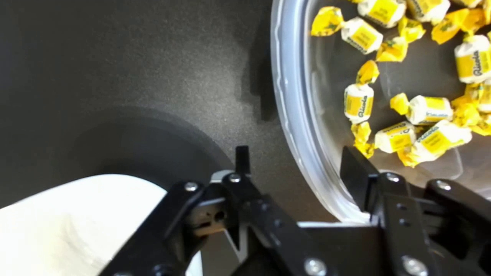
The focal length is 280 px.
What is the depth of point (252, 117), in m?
0.206
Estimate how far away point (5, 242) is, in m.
0.198
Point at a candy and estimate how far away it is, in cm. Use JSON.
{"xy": [396, 137], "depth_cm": 18.7}
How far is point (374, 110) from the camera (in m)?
0.191
